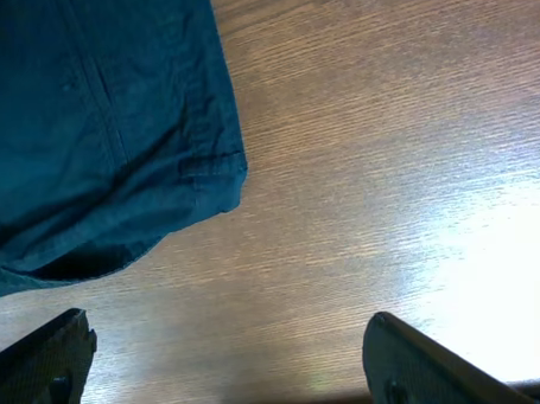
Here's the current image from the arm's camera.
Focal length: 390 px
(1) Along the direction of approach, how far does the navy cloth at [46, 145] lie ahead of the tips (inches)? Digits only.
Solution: 8.6
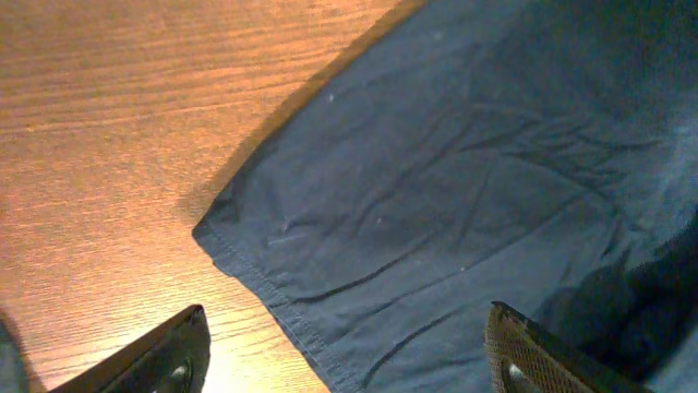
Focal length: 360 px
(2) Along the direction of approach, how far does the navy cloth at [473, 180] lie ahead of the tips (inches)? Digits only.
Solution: 5.8
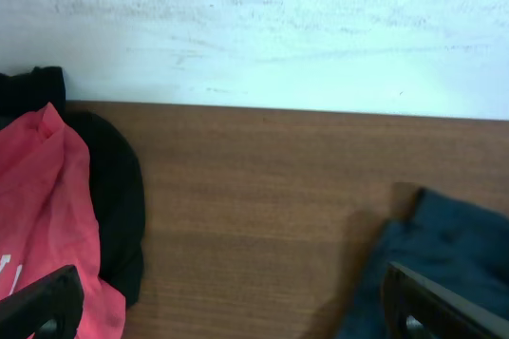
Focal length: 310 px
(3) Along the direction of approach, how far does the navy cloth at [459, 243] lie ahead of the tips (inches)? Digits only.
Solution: 5.8
